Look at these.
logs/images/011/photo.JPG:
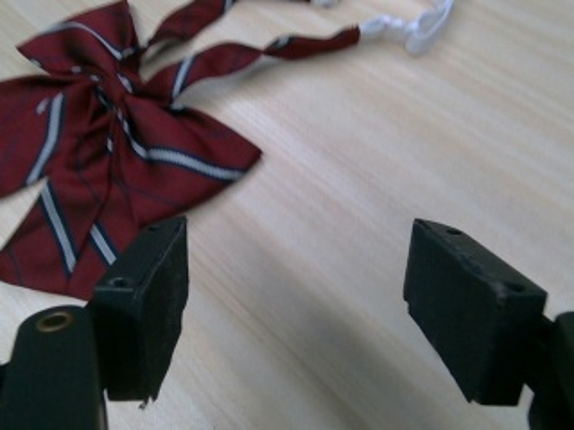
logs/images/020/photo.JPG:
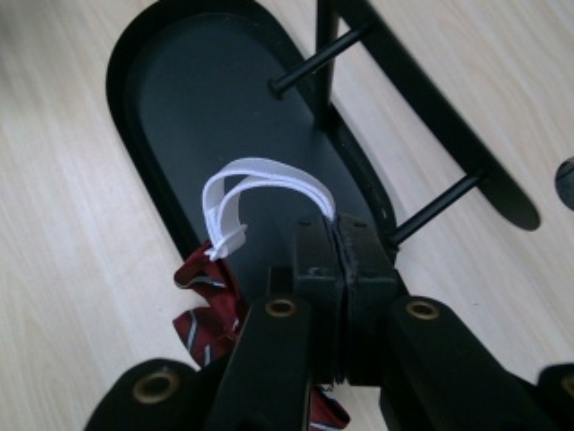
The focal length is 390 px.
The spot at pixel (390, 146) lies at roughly 323 mm from the camera.
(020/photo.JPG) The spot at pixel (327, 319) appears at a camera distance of 78 mm.
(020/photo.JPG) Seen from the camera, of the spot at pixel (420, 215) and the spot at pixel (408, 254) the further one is the spot at pixel (408, 254).
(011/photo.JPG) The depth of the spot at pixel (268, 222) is 155 mm.
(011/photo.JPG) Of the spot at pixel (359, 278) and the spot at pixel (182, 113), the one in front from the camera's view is the spot at pixel (359, 278).
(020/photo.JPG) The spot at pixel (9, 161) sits 336 mm from the camera.
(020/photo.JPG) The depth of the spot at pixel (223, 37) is 342 mm.
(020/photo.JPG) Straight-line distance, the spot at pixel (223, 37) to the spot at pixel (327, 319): 324 mm.
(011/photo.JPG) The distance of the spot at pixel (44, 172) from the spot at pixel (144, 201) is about 51 mm.
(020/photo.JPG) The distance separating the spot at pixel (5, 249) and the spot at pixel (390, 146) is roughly 330 mm.
